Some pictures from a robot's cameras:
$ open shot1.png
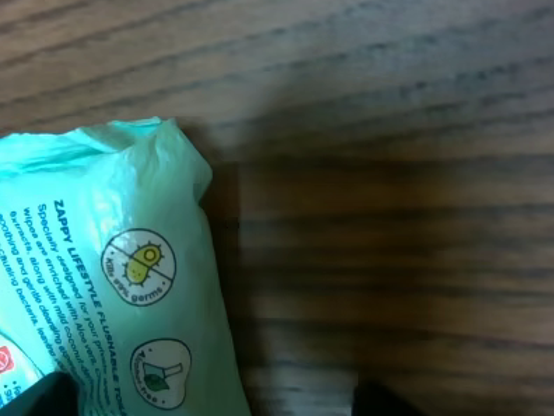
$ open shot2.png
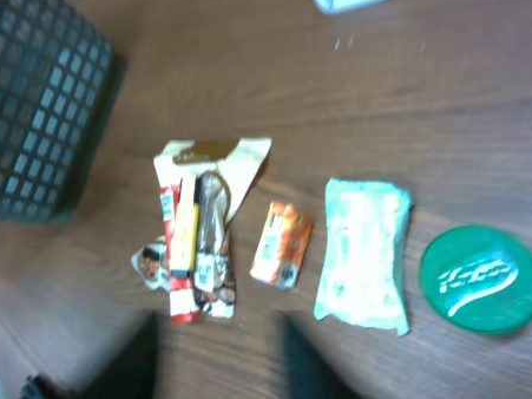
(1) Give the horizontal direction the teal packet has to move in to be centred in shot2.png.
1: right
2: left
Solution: 2
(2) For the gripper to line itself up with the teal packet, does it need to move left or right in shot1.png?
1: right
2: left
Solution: 2
